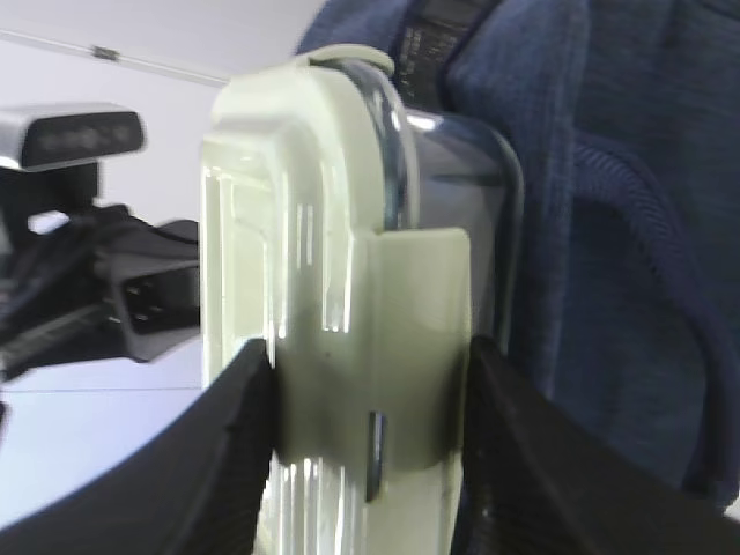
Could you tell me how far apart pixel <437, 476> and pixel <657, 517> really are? 5.2 centimetres.
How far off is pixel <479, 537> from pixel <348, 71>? 9.0 centimetres.
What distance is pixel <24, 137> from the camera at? 23.7 centimetres.
